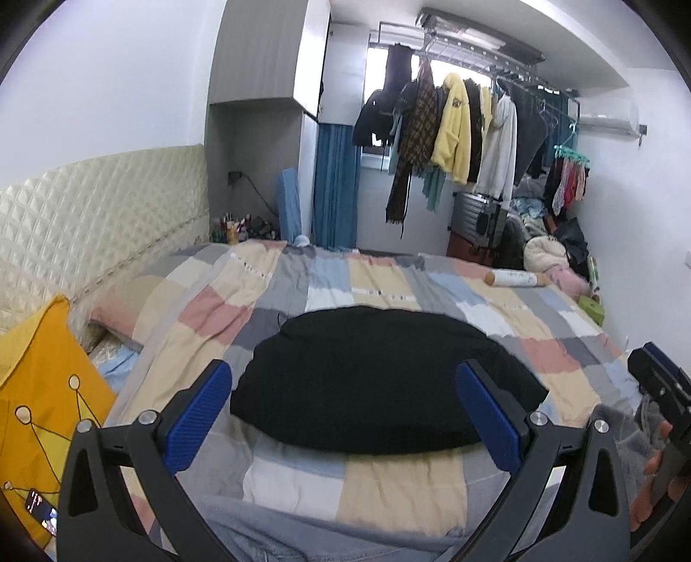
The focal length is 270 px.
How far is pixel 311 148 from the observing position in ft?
5.837

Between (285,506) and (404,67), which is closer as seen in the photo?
(285,506)

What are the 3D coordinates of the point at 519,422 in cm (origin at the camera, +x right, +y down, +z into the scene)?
(5.6, 4.3, 6.1)

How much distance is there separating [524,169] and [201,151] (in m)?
1.891

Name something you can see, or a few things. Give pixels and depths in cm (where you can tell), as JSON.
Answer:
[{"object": "yellow pillow", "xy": [39, 381]}, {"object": "padded headboard", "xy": [95, 225]}, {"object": "black garment", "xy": [380, 381], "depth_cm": 39.2}, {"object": "rolled tube", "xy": [516, 279], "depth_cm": 102.0}, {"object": "checked bedspread", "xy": [389, 290], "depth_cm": 93.2}]

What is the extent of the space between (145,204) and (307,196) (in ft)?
4.337

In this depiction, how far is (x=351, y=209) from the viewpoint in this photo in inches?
91.82

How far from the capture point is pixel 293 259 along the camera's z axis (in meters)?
1.068

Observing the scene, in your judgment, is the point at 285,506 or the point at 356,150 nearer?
the point at 285,506

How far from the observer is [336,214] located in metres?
2.328

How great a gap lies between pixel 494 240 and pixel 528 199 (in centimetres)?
53.1

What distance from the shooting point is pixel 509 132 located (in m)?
1.203

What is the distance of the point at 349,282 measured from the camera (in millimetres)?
955

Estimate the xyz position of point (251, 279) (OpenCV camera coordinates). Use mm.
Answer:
(-317, -19, 887)

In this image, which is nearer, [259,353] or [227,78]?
[259,353]

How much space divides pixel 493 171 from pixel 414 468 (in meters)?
1.723

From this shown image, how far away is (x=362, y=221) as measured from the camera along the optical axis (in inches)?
97.66

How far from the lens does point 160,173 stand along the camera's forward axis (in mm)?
755
